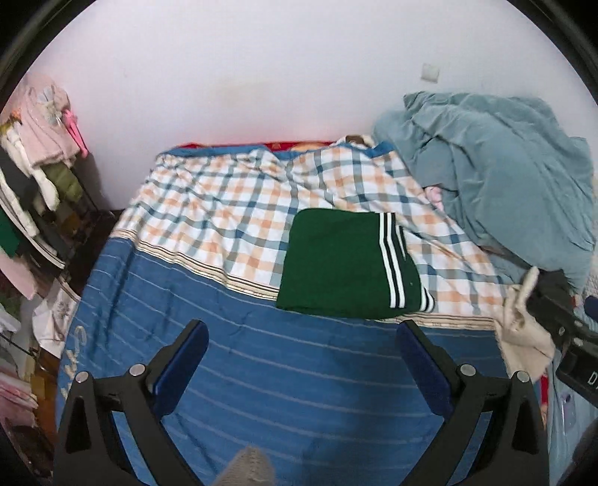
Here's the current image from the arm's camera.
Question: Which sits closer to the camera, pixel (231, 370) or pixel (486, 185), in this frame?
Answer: Pixel (231, 370).

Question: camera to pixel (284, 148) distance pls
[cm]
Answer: 97.1 centimeters.

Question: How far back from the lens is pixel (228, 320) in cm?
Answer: 49.5 centimeters.

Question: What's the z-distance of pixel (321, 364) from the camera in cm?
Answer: 44.6 centimeters.

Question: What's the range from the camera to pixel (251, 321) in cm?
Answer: 49.7 centimeters.

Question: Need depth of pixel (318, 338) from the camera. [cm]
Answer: 47.8 centimeters.

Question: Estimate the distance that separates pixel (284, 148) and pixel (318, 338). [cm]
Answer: 84.8 centimeters.

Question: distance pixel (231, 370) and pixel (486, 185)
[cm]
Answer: 87.4 centimeters.

